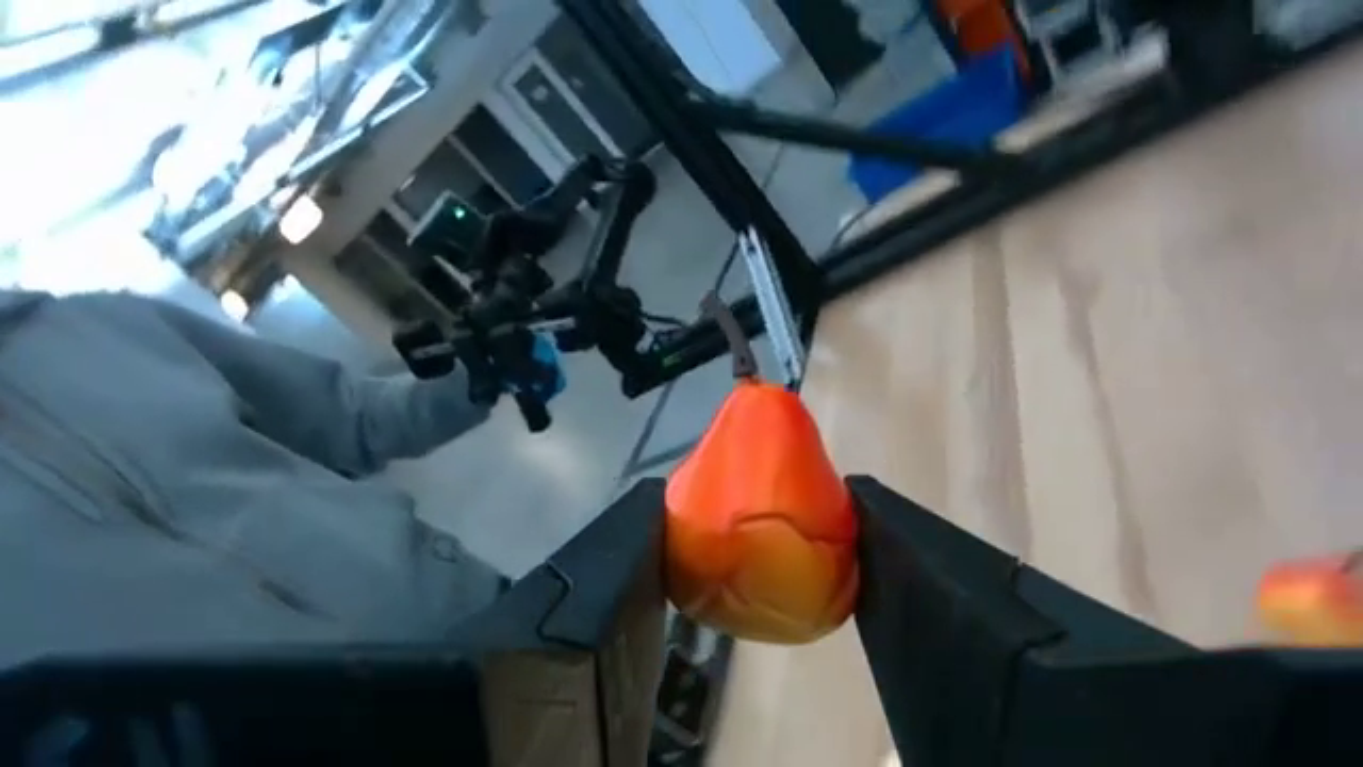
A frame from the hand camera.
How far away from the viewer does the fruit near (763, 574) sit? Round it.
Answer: Approx. 0.09 metres
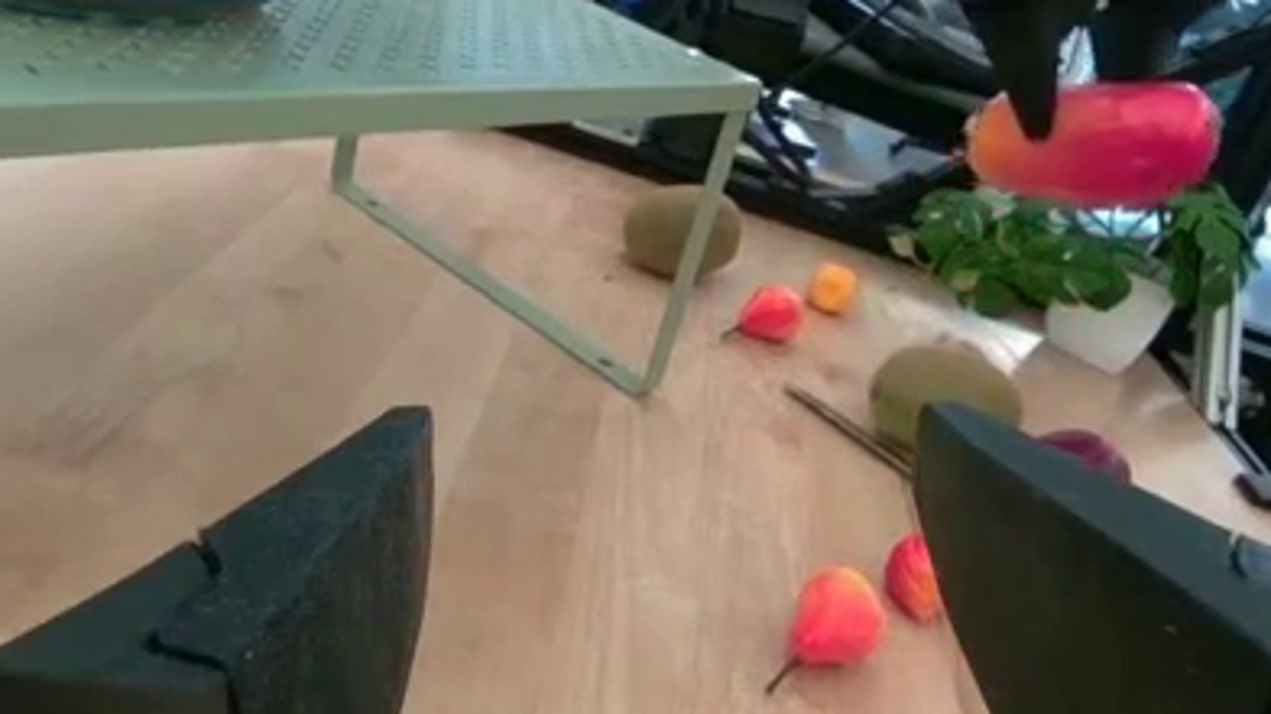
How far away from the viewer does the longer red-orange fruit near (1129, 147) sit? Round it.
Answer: Approx. 0.44 metres
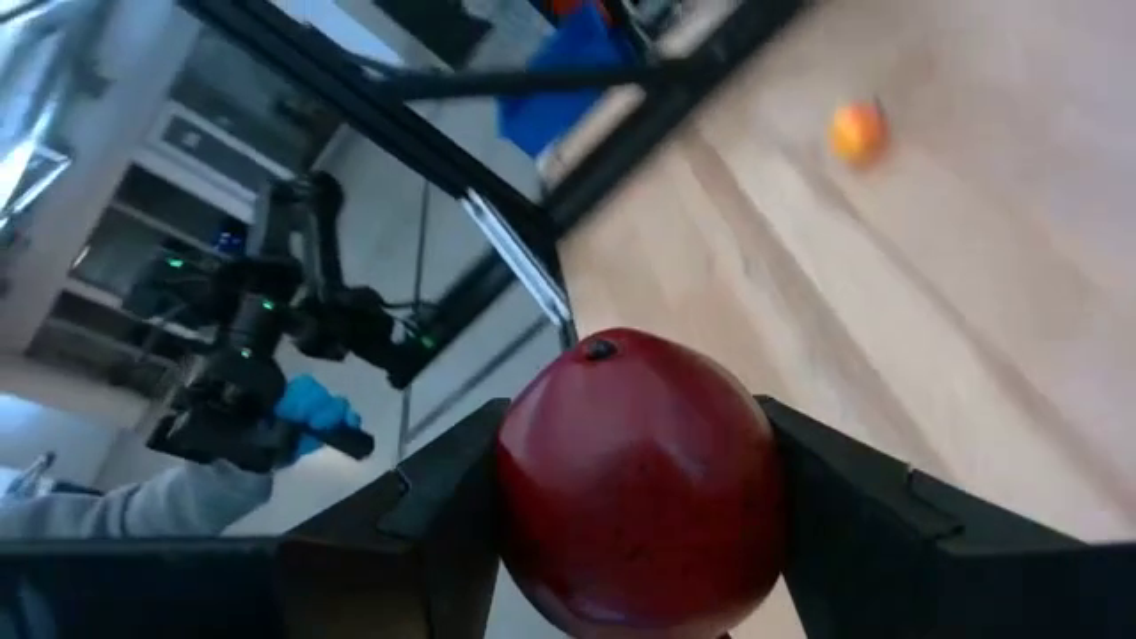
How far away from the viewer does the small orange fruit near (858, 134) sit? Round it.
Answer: Approx. 0.36 metres
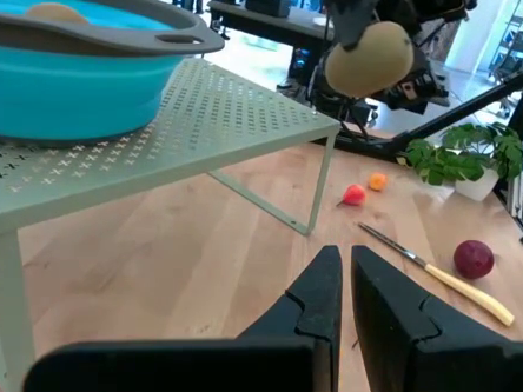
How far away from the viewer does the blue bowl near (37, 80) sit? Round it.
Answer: Approx. 0.19 metres
